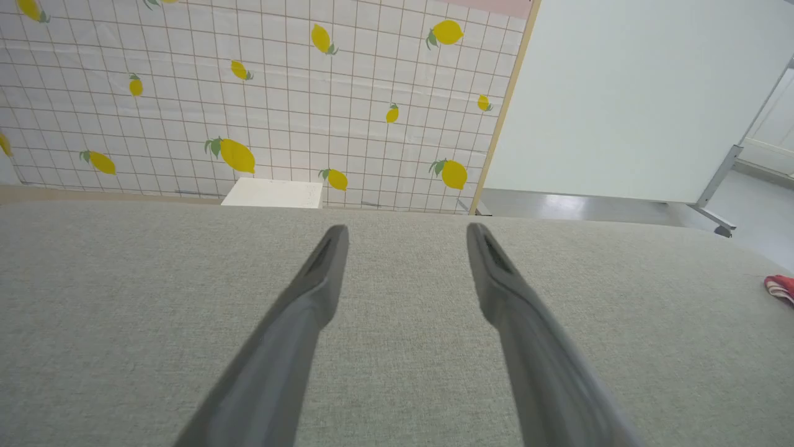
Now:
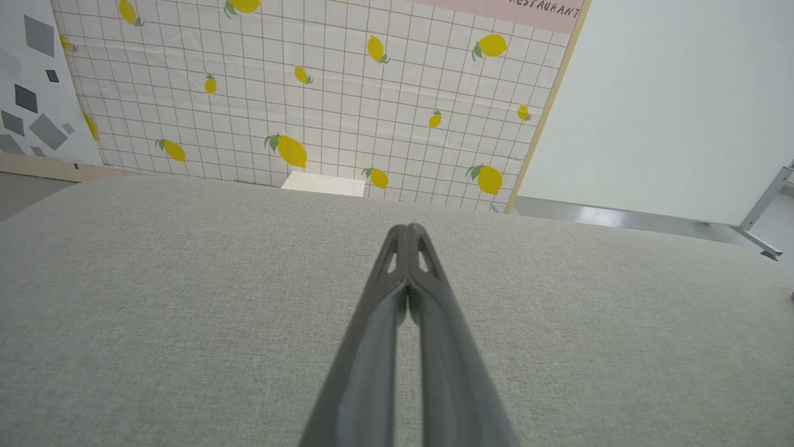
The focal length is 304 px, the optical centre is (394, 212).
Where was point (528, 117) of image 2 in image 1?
[489, 107]
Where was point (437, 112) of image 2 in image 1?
[393, 105]
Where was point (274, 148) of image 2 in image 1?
[216, 153]
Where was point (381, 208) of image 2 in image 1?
[324, 222]
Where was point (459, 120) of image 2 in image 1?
[418, 113]
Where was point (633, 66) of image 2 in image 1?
[590, 51]
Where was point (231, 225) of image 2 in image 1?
[124, 263]
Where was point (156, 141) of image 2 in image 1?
[80, 153]
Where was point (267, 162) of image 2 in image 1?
[210, 170]
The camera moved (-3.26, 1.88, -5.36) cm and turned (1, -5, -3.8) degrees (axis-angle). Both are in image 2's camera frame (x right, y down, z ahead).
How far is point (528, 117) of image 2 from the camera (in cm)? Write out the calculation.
In image 1: (489, 107)
Lens distortion: small
Without the rotation = (489, 107) rotated by (-1, 5, 3.8) degrees = (525, 117)
Shift in x = 525 - 528 = -3 px, too small to triangulate
Depth ≈ 83.5 cm
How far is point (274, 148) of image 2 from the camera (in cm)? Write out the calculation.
In image 1: (216, 153)
Lens distortion: small
Without the rotation = (216, 153) rotated by (-1, 5, 3.8) degrees = (254, 151)
Shift in x = 254 - 274 = -20 px
Pixels from centre = 254 - 394 = -140 px
Depth = (focal length · move right - pixels from centre · move ahead) / shift = (304 · (-3.26) - (-140) · (-5.36)) / (-20) = (-991.04 - 750.4) / (-20) = -1741.44 / (-20) = 87.1 cm
